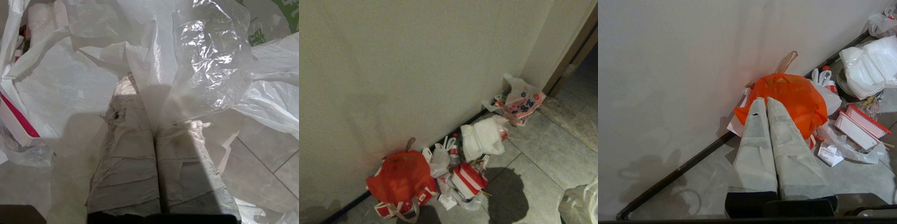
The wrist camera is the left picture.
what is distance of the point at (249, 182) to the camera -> 0.732 m
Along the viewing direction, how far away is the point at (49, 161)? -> 0.708 m
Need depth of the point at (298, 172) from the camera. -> 0.749 m
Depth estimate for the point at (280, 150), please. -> 0.765 m
